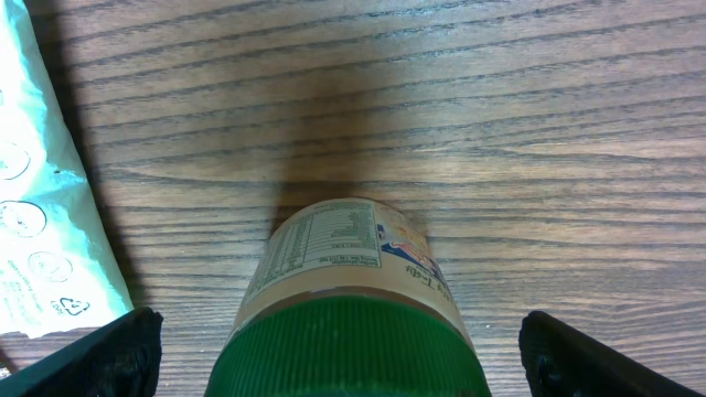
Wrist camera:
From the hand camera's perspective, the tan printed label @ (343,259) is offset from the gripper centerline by two centimetres up.
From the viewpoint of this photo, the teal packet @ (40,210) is eleven centimetres away.
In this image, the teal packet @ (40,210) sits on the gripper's left.
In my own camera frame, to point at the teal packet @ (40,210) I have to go up.
